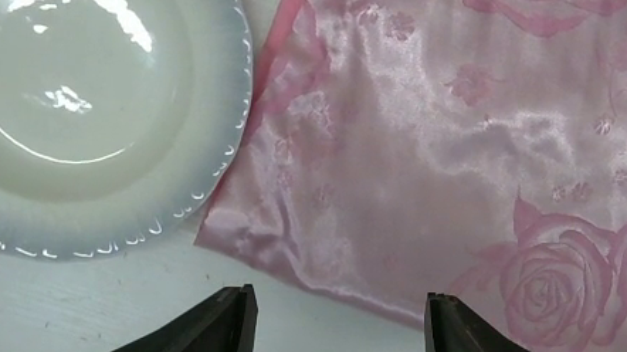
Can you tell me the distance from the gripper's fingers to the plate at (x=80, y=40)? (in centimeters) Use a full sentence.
From the end effector fingertips to the plate at (x=80, y=40) it is 25.8 cm.

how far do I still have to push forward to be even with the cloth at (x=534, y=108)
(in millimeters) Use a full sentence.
Looking down the gripper's axis, the fingertips are behind the cloth at (x=534, y=108) by 207 mm.

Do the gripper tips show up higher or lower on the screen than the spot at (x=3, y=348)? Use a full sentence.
The gripper tips are higher in the picture.

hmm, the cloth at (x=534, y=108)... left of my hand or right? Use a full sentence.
In this image, the cloth at (x=534, y=108) sits on the gripper's right.

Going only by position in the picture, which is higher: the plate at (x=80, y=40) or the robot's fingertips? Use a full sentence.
In the picture, the plate at (x=80, y=40) appears higher than the robot's fingertips.

